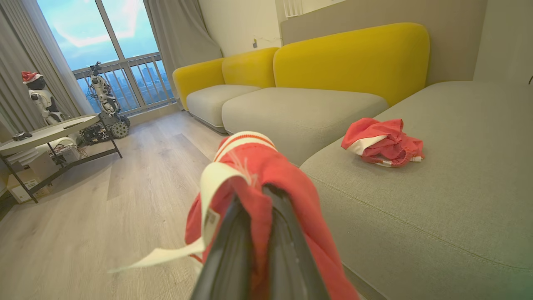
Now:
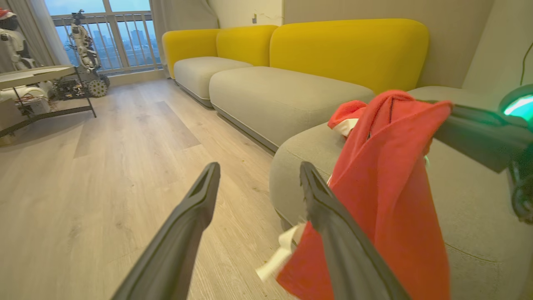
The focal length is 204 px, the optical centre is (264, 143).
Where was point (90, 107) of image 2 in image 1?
[115, 149]
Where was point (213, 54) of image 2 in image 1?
[221, 82]
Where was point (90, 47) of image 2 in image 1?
[110, 94]
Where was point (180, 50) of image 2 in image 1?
[191, 83]
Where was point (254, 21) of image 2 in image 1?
[254, 45]
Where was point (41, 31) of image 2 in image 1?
[65, 86]
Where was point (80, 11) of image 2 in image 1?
[97, 63]
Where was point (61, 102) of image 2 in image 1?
[88, 147]
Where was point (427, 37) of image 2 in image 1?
[427, 36]
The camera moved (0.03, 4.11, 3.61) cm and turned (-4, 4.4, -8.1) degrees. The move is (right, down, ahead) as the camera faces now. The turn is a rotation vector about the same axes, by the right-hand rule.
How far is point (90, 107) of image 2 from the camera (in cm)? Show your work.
In image 1: (115, 149)
Lens distortion: small
Without the rotation = (115, 149) rotated by (4, -4.4, 8.1) degrees = (91, 111)
Parallax in y = 111 − 107 = 4 px, too small to triangulate
Estimated depth ≈ 181.2 cm
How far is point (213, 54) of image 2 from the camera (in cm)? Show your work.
In image 1: (221, 82)
Lens distortion: small
Without the rotation = (221, 82) rotated by (4, -4.4, 8.1) degrees = (214, 58)
Parallax in y = 58 − 54 = 4 px, too small to triangulate
Estimated depth ≈ 277.4 cm
